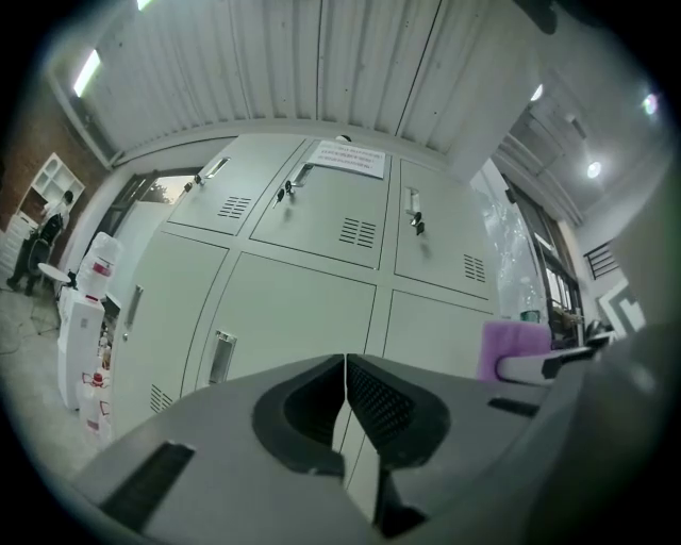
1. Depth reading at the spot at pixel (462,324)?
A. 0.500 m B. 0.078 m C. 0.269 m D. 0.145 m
C
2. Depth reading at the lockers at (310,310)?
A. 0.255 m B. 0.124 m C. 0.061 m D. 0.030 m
A
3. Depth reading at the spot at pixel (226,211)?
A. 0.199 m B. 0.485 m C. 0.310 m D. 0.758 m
C
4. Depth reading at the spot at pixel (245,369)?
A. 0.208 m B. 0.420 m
A
